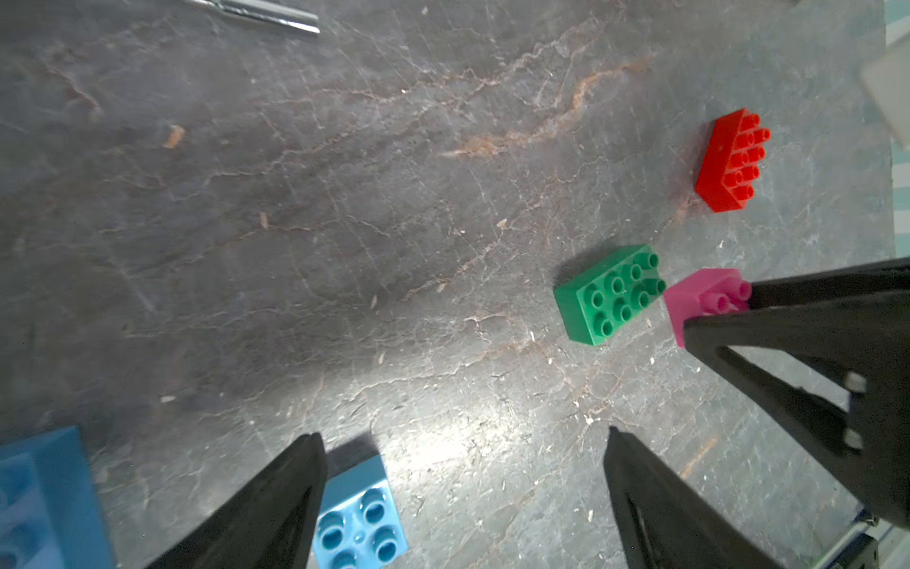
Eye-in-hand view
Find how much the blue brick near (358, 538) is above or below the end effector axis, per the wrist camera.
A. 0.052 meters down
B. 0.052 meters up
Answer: A
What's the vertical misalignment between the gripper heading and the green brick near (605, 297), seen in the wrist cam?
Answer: 0.001 meters up
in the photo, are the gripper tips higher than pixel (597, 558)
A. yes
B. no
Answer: A
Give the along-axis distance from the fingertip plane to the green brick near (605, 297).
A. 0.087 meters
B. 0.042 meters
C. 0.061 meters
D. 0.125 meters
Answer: A
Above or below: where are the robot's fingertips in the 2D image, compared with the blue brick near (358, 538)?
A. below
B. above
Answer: B
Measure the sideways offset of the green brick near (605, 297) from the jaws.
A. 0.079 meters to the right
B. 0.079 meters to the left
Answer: A
